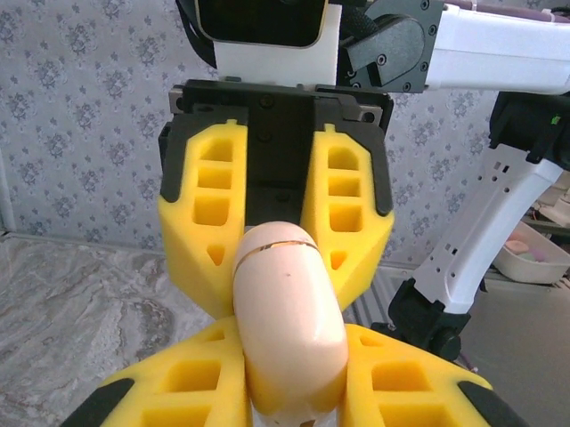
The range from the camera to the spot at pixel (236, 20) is 5 inches.
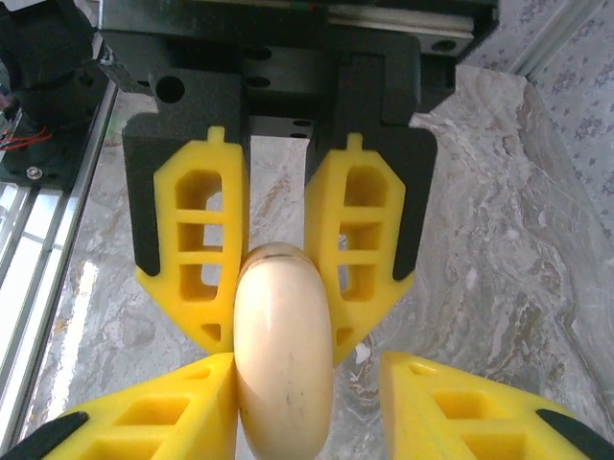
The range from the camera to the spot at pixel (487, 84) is 27 inches.
